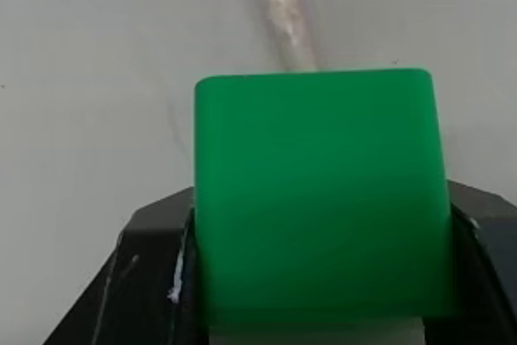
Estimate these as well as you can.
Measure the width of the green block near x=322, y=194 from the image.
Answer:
28mm wide.
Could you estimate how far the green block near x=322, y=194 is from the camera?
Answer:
I'd estimate 74mm.
